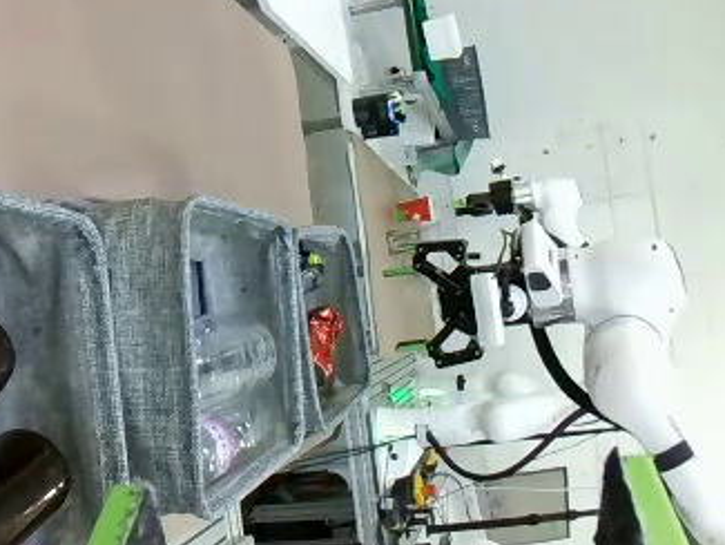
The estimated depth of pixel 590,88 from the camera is 11.0 ft.
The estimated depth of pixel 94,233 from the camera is 1.4 ft.
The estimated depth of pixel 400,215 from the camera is 8.5 ft.
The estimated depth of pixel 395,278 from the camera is 8.0 ft.
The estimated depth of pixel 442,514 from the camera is 8.4 ft.
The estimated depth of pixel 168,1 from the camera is 2.6 ft.
